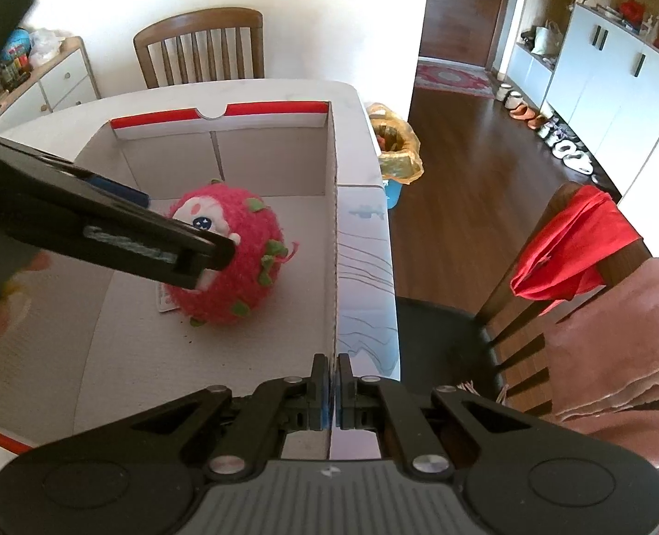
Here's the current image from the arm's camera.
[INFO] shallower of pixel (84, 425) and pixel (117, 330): Pixel (84, 425)
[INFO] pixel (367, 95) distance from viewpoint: 43.7 inches
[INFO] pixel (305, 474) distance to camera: 2.1 inches
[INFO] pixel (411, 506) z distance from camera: 1.7 inches
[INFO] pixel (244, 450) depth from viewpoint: 2.3 inches
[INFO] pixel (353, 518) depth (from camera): 1.6 inches
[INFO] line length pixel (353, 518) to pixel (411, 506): 0.4 inches
